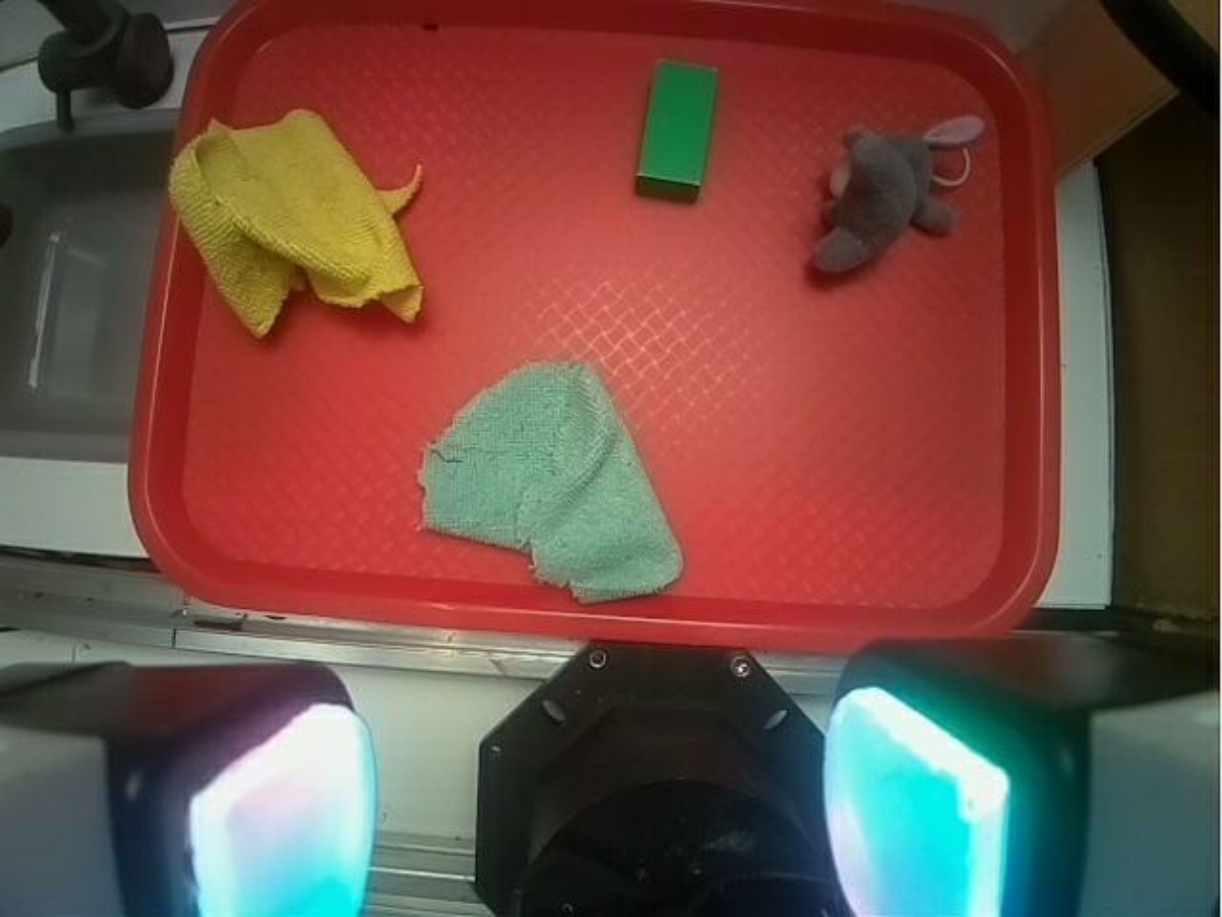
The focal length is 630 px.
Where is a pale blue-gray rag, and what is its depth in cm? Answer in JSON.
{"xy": [554, 478], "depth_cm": 28.0}
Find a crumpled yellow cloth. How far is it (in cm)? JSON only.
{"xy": [289, 218], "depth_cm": 27.3}
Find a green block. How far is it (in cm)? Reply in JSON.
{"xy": [678, 128], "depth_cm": 28.7}
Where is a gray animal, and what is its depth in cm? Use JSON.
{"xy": [879, 193], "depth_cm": 25.9}
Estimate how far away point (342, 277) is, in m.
0.27
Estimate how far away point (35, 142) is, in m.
0.30
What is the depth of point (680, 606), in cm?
28.0
